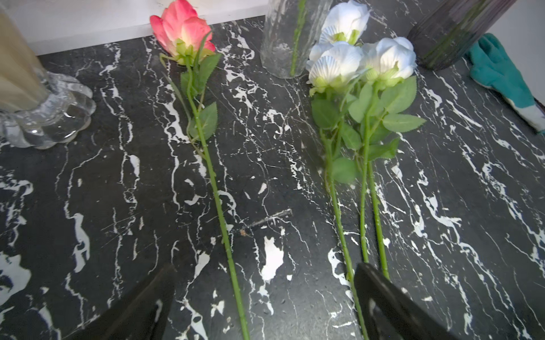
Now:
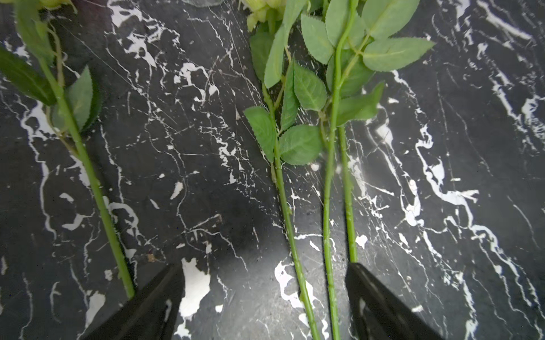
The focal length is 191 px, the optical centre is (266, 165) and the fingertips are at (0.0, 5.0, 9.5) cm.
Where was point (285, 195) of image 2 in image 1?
[336, 202]
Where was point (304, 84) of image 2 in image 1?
[346, 133]
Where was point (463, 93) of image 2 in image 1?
[444, 154]
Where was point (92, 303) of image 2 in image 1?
[200, 260]
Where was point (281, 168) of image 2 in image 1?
[332, 183]
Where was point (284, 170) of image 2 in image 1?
[334, 185]
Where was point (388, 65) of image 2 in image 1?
[398, 129]
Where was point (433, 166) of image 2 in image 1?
[429, 197]
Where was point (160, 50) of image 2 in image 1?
[255, 99]
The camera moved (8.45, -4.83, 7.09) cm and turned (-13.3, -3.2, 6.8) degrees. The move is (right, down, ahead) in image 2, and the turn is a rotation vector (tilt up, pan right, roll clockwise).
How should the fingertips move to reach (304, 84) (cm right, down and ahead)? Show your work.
Match in image 1: (346, 133)
Lens distortion: small
Corrected for the turn = (346, 133) rotated by (13.3, 3.2, -6.8) degrees = (358, 72)
Shift in x = 358 - 304 = 54 px
Pixels from centre = 358 - 266 = 92 px
Depth = (focal length * move right - pixels from centre * move ahead) / shift = (191 * 8.45 - 92 * 7.09) / 54 = (1613.95 - 652.28) / 54 = 961.67 / 54 = 17.8 cm
Right of the camera ~ 3.5 cm
Down from the camera ~ -7.1 cm
From the fingertips = (right, down, depth) - fingertips = (3.5, -7.1, 17.8) - (0.0, 5.0, 9.5) = (3.5, -12.1, 8.3) cm
Between the fingers? no
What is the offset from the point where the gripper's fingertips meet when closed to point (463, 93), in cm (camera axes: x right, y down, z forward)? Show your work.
Match in image 1: (444, 154)
Lens distortion: small, but non-square pixels can throw off triangulation
Depth ~ 20.1 cm
Right of the camera ~ 20.8 cm
Down from the camera ~ -7.1 cm
From the fingertips = (right, down, depth) - fingertips = (20.8, -7.1, 20.1) - (0.0, 5.0, 9.5) = (20.8, -12.1, 10.6) cm
Between the fingers? no
